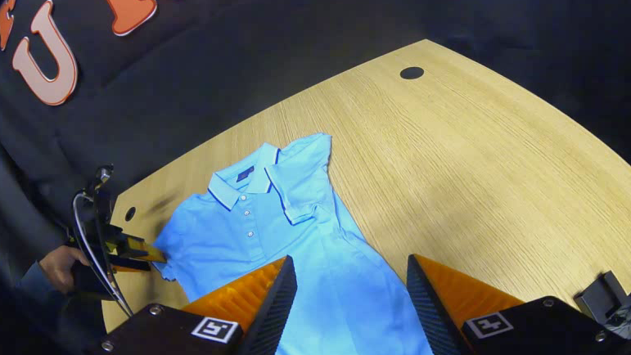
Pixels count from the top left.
how far the desk at pixel x=490, y=174 from the whole shirt at pixel x=317, y=305
Around 28.1cm
How much further from the camera does point x=276, y=189 appear to be than point x=450, y=154?
Around 8.3cm
What's the range from the camera to the desk at pixel x=490, y=174?
Around 28.3cm
What's the distance to the whole shirt at pixel x=317, y=305 from the camera position?
Around 27.5cm
Please tell me the depth of point x=473, y=195 as seen from the camera.
Around 28.0cm
